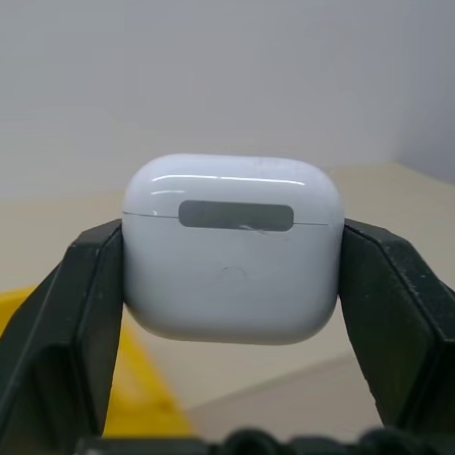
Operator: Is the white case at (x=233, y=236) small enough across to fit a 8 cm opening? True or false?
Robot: True
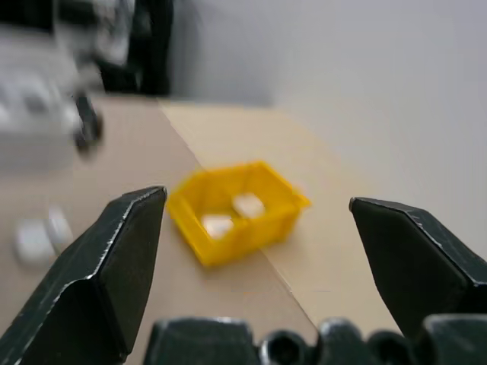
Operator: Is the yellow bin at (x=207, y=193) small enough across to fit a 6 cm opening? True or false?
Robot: False
